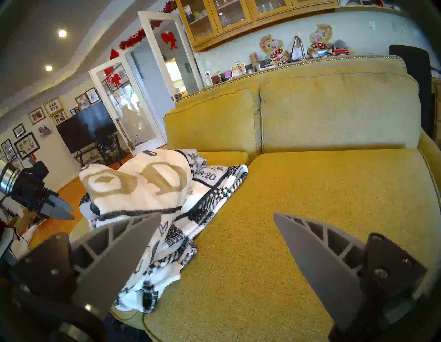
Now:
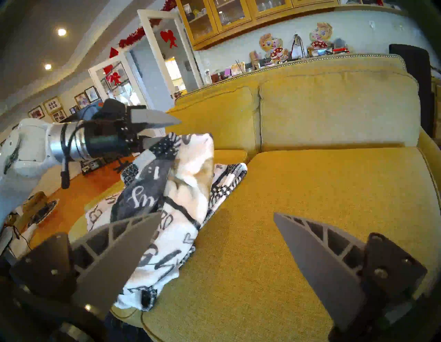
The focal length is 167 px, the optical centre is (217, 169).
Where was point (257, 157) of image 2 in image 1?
[258, 159]
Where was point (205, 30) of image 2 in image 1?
[205, 32]
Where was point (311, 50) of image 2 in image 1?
[312, 51]
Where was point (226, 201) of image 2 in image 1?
[227, 203]
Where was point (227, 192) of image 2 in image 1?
[228, 194]
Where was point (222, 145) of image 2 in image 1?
[222, 147]
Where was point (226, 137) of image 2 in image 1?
[227, 139]
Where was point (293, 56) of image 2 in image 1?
[294, 58]
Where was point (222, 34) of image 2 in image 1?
[222, 36]
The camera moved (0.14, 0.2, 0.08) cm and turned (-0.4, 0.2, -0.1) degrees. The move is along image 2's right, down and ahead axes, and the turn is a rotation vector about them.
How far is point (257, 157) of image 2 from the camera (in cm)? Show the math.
Match in image 1: (258, 159)
Lens distortion: small
With the camera's turn undone = (258, 159) rotated by (0.4, -0.2, 0.1) degrees = (257, 158)
Shift in y = 158 - 157 = 1 px, too small to triangulate
Estimated depth ~ 61.9 cm
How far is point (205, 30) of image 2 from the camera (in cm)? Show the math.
Match in image 1: (205, 32)
Lens distortion: too large to triangulate
Estimated depth ~ 185.0 cm
